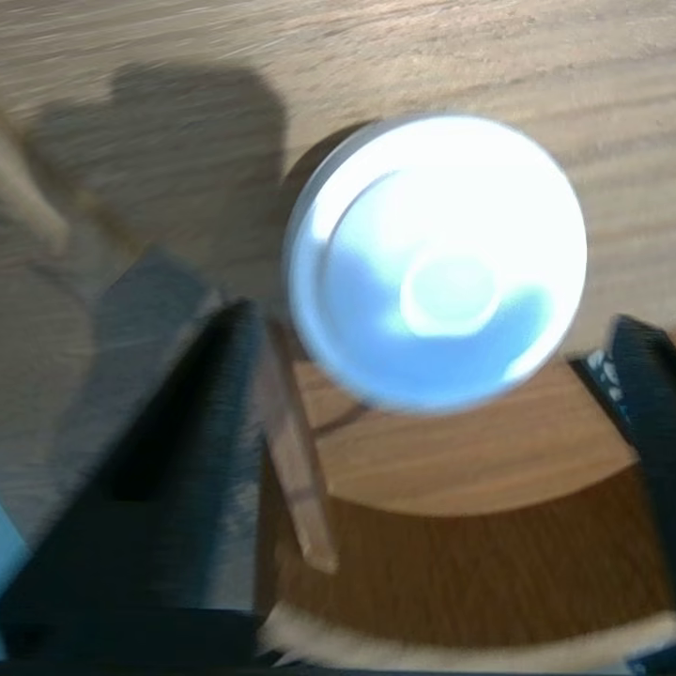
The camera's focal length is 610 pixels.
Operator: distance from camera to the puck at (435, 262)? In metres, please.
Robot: It's roughly 0.145 metres from the lens.
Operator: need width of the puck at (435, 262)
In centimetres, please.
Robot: Probably around 7.4 centimetres.
